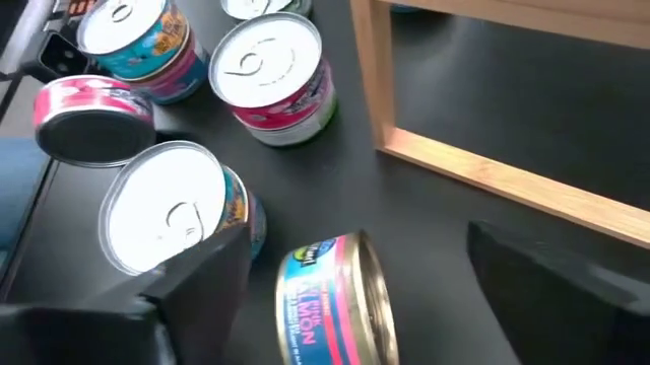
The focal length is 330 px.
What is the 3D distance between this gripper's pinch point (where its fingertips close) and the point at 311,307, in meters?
0.063

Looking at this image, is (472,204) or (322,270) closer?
(322,270)

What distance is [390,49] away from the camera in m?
0.181

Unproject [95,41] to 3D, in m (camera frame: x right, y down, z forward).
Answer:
(-0.191, -0.119, 0.276)

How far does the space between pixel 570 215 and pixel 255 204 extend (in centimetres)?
21.0

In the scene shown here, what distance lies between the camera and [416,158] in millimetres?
244

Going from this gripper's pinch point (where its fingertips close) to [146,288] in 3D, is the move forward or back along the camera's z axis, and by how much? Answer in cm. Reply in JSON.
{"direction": "back", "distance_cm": 4.5}

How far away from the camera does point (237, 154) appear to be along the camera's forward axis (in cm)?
29.3

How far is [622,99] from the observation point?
0.234 m

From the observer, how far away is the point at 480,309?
20.6cm

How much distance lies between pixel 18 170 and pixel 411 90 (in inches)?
16.11

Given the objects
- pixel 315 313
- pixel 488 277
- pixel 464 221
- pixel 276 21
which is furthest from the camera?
pixel 276 21

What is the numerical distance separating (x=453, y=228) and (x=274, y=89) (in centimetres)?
15.6

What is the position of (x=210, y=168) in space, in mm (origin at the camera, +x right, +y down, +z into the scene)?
(-69, -8, 204)

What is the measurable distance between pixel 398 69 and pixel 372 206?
0.415 feet

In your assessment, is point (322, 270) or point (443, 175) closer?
point (322, 270)

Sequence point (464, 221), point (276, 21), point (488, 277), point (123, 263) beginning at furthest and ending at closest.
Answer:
point (276, 21) > point (464, 221) > point (123, 263) > point (488, 277)

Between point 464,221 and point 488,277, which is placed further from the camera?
point 464,221

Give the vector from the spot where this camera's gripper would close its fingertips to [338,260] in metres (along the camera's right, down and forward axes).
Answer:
(-0.003, 0.020, 0.054)

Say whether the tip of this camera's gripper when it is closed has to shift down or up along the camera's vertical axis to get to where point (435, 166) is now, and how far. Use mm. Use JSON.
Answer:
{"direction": "up", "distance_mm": 30}

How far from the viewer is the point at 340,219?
0.249 m

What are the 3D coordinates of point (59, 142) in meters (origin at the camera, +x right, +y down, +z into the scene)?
(-0.208, -0.032, 0.259)

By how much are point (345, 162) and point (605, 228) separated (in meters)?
0.174

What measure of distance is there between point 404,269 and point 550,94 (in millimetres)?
173

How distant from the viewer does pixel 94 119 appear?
0.253m

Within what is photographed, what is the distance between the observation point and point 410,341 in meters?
0.208

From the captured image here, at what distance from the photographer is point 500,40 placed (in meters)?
0.275
